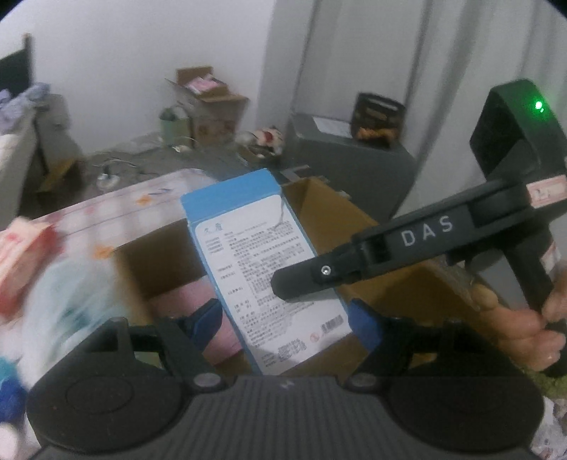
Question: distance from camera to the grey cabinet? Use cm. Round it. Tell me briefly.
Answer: About 106 cm.

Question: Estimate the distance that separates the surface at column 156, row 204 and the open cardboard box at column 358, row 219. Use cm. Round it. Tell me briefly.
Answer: Looks like 37 cm.

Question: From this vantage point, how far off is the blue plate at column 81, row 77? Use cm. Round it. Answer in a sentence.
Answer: I can't find the blue plate in this picture.

